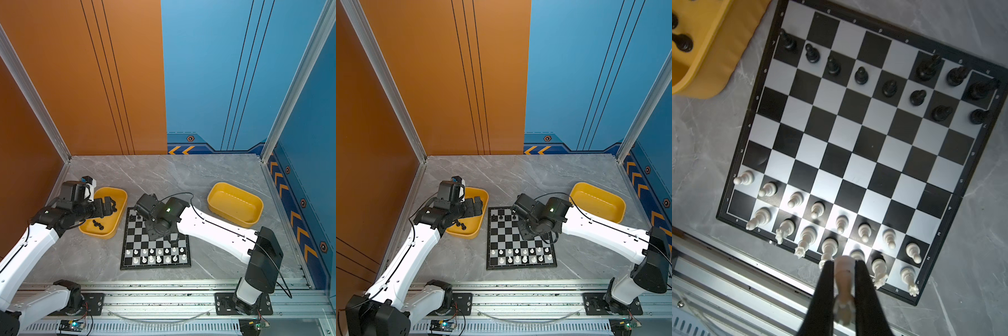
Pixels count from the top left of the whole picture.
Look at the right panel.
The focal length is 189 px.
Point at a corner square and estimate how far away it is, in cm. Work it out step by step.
Pixel: (741, 204)
Opposite edges: (737, 216), (746, 194)
Size in pixels = √((746 - 737)² + (216 - 194)²) = 24 px
True size ≈ 3.1 cm
Depth = focal length · true size / size in pixels = 189 · 3.1 / 24 = 24.4 cm
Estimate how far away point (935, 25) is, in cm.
22.6
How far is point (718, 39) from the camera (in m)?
0.192
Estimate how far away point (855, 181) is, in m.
0.231
